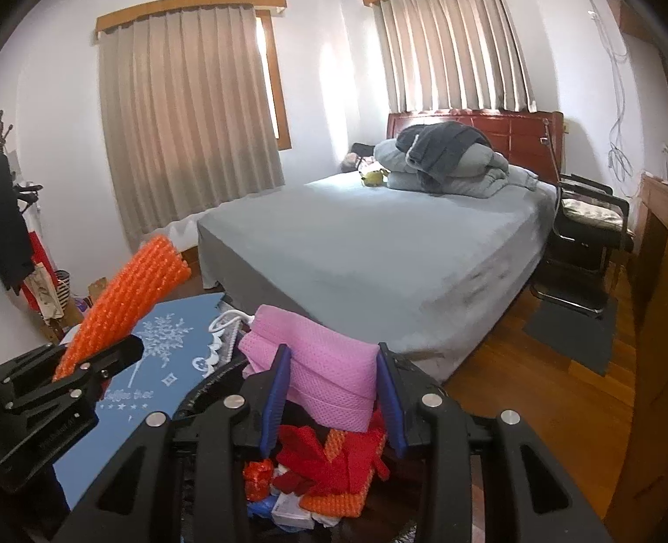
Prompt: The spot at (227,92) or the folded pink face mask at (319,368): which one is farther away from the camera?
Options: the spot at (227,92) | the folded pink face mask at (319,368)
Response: the spot at (227,92)

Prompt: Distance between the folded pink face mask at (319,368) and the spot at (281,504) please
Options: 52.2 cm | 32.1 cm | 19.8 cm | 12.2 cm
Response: 32.1 cm

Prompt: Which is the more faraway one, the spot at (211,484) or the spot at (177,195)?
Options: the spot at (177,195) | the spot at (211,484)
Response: the spot at (177,195)

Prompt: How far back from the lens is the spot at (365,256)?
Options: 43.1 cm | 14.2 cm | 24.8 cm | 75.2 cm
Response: 75.2 cm

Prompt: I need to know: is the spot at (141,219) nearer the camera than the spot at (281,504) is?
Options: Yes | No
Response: No

